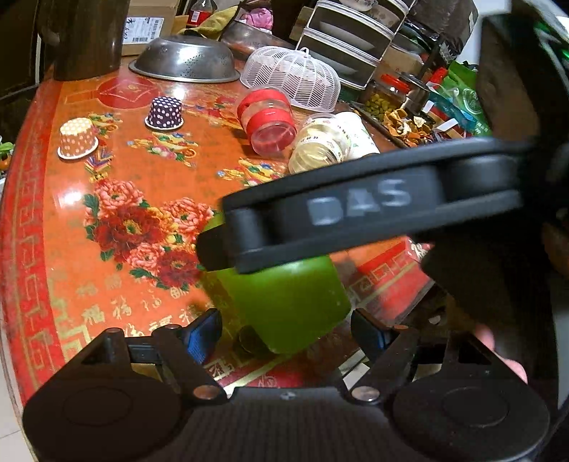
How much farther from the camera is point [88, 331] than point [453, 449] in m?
0.096m
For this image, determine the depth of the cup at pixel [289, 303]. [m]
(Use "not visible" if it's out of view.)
0.131m
